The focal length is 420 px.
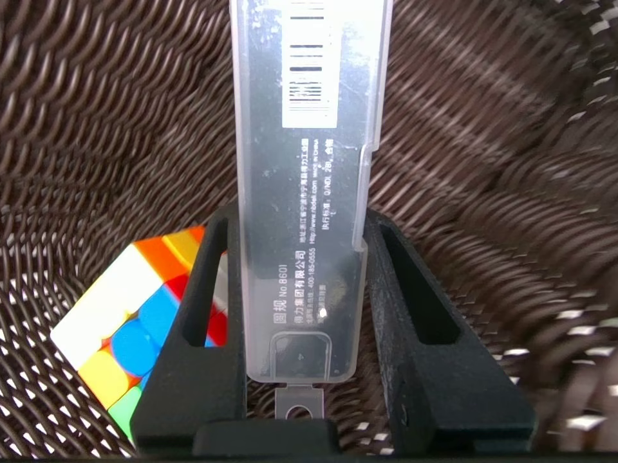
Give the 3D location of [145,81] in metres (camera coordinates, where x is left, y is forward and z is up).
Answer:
(0.069, 0.170, 0.064)

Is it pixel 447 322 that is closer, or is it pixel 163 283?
pixel 447 322

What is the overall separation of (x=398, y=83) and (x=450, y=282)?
0.08 m

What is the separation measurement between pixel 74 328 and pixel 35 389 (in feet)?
0.17

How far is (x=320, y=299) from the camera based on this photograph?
0.480 feet

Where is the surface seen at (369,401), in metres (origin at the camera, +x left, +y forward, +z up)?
(-0.021, 0.146, -0.059)

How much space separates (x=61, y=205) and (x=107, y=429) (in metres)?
0.11

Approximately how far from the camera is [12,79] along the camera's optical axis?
0.13 m

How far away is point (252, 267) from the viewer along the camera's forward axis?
0.467 ft

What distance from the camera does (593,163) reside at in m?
0.14

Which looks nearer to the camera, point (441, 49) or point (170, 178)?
point (441, 49)

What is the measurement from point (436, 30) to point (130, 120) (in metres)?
0.14

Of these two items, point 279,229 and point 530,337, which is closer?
point 530,337

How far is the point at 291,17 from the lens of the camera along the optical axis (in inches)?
4.47

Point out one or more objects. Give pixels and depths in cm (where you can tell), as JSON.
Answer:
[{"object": "clear plastic case", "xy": [310, 193]}, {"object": "cube", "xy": [137, 327], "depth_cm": 13.9}]

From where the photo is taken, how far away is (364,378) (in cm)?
15.6

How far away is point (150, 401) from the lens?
0.08 m

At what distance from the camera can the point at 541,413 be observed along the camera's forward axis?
0.10 m
